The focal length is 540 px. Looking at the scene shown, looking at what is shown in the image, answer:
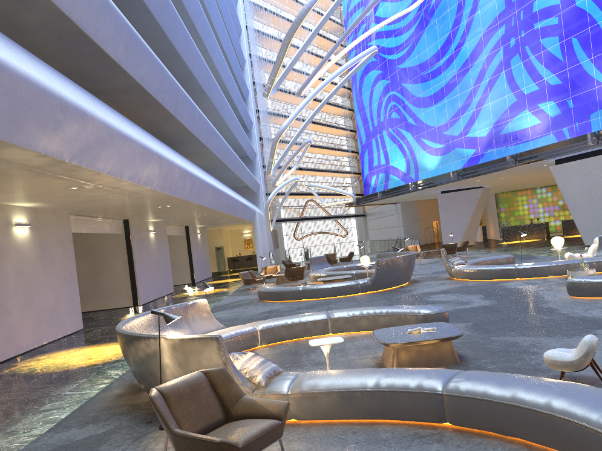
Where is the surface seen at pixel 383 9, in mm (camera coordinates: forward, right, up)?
(40130, 6130, 15973)

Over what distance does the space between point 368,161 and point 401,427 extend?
4138 cm

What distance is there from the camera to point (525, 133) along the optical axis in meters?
27.2

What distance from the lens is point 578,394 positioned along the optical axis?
13.3ft

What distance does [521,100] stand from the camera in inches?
1073

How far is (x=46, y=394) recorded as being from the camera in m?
7.96

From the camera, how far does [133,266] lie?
2094cm

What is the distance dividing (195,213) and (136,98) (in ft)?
22.0

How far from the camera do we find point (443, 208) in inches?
1515

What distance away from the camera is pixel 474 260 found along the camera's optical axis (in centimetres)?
1873

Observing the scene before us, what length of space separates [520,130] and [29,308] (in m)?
24.0

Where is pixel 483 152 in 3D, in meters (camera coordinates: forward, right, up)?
(30.52, 10.36, 4.16)

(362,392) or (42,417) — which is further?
(42,417)

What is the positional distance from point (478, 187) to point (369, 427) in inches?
1367

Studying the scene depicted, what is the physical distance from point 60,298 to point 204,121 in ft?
28.3

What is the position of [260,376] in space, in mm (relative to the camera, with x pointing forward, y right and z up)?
(5456, -415, -1555)

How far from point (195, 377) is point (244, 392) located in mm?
808

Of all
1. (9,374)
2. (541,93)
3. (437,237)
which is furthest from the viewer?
(437,237)

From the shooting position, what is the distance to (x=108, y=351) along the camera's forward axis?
11140 mm

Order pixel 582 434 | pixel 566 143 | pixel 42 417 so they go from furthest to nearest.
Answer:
pixel 566 143 > pixel 42 417 > pixel 582 434

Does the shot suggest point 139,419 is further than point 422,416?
Yes

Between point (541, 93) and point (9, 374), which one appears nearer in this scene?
point (9, 374)

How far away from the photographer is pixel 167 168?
13522 millimetres
